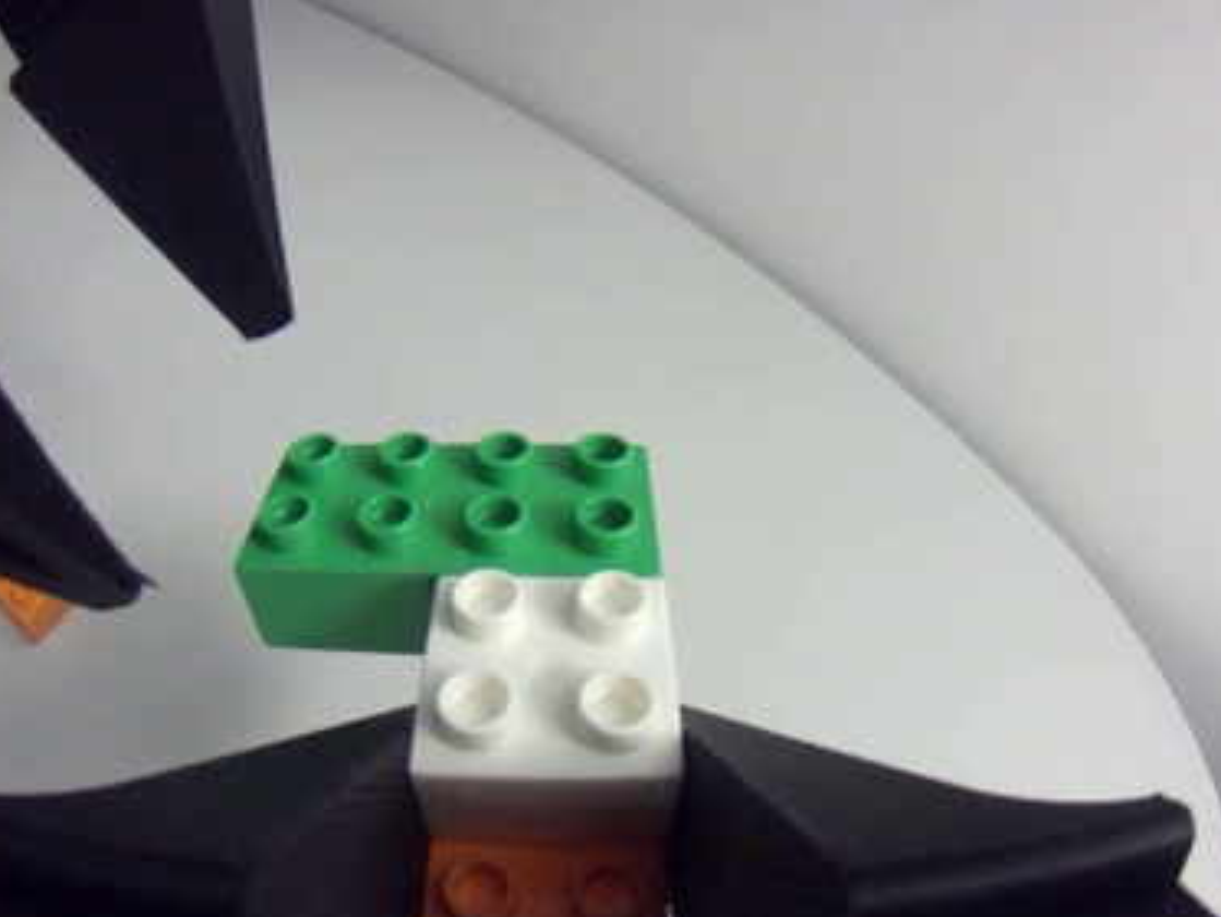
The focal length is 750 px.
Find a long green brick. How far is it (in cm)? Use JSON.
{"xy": [456, 535], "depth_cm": 11.1}
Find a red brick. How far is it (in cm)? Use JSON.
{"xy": [545, 905], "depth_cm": 8.6}
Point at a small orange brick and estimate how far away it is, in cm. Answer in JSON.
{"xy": [31, 610], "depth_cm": 21.7}
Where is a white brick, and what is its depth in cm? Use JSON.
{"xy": [554, 676], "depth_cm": 9.2}
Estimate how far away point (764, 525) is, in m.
0.408
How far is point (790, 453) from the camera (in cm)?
46.0
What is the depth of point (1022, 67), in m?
0.397
